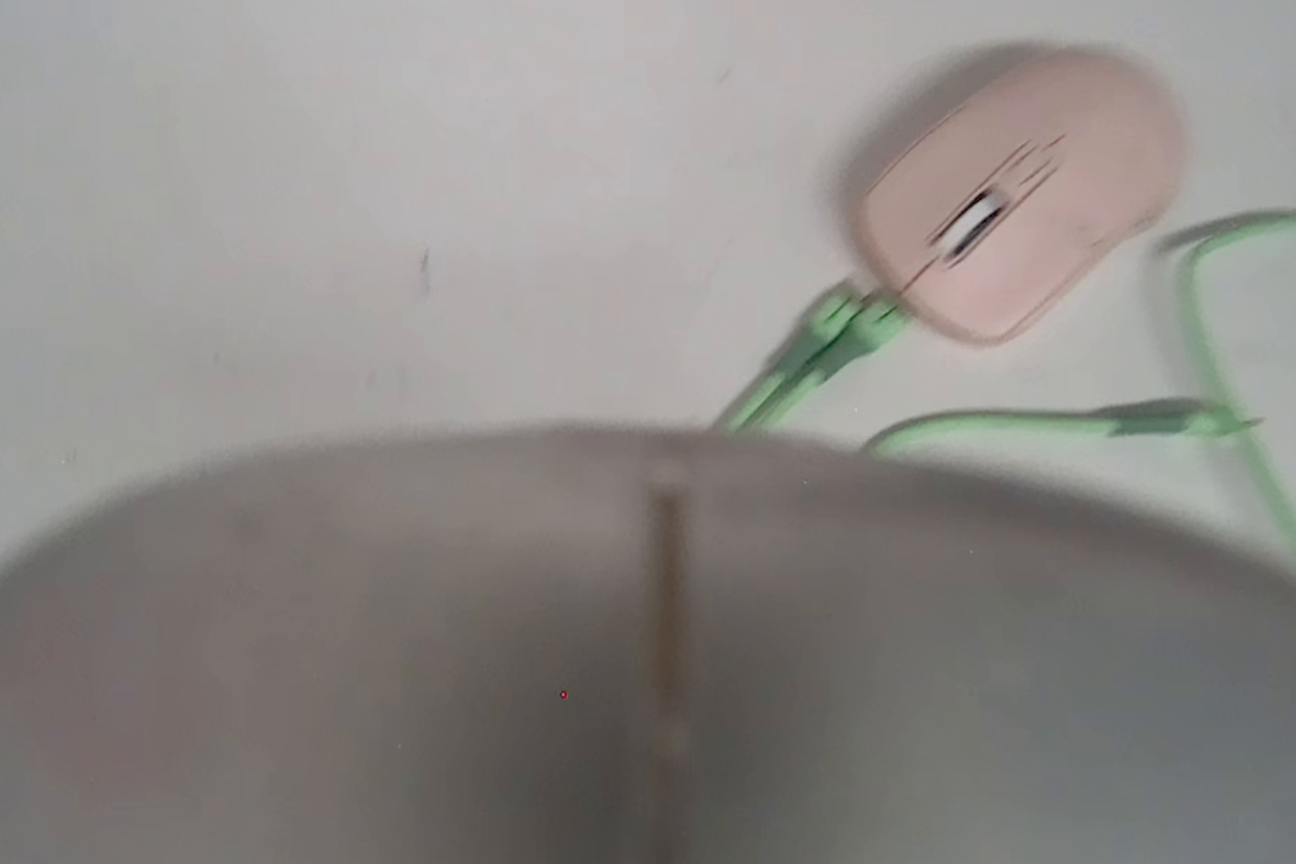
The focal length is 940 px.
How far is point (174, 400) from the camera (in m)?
0.268
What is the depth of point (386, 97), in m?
0.301
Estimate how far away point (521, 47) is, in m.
0.307
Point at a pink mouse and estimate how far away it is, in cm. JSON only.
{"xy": [1046, 172], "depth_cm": 24.8}
